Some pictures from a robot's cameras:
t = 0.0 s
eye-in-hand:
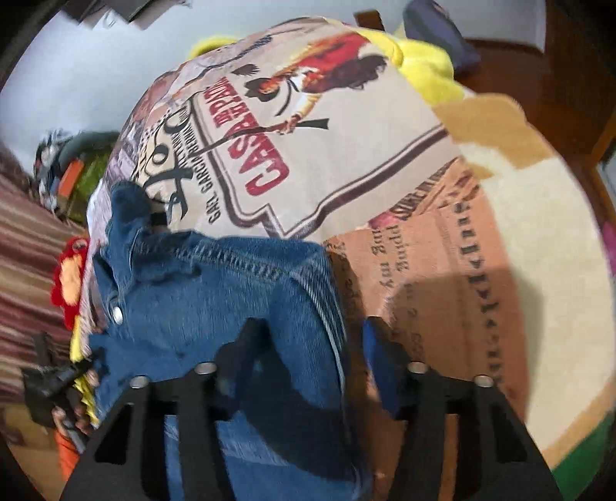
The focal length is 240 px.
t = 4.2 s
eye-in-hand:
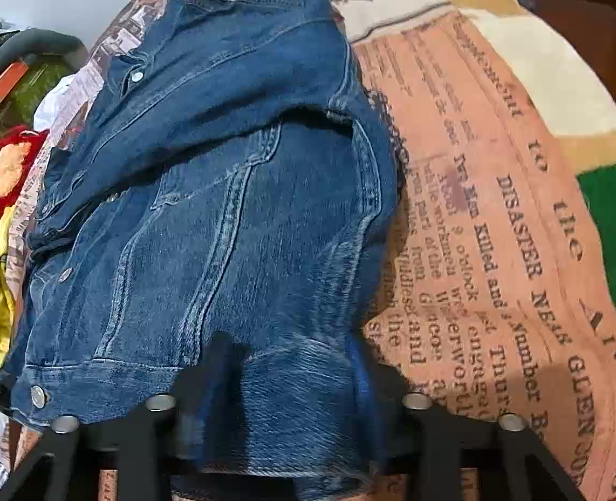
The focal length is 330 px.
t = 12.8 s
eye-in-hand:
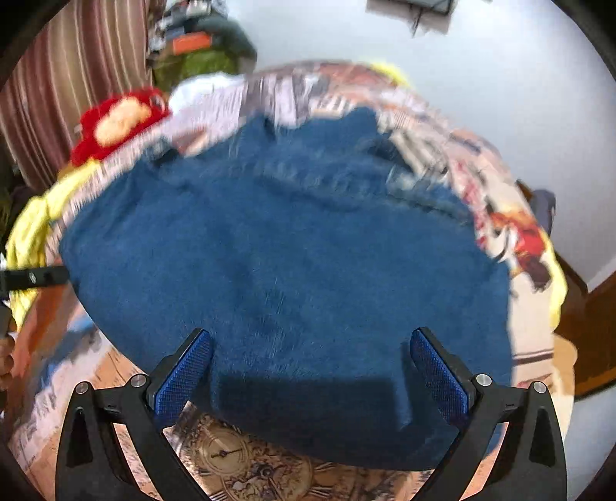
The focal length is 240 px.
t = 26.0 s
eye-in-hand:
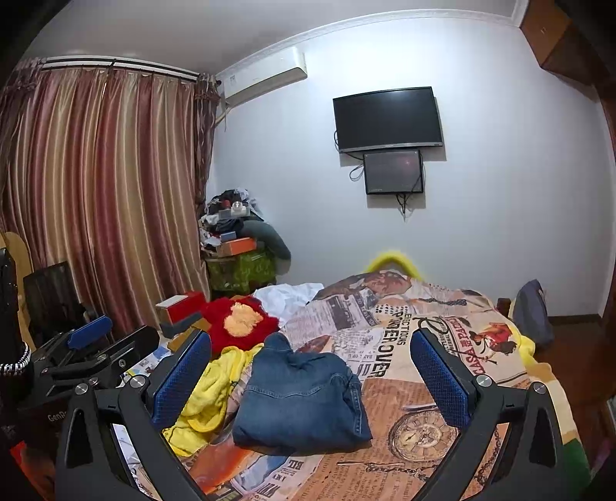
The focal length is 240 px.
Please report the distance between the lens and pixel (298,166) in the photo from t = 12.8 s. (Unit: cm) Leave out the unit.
20.1

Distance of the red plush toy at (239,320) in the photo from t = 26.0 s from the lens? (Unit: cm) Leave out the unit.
79.8

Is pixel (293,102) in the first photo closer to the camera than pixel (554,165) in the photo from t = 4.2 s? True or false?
false

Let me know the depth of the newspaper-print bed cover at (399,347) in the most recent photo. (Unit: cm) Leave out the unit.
55.5

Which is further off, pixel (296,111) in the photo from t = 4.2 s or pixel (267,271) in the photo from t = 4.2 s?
pixel (296,111) in the photo from t = 4.2 s

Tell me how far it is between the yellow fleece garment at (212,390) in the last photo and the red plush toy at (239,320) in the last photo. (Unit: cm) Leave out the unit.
35.5

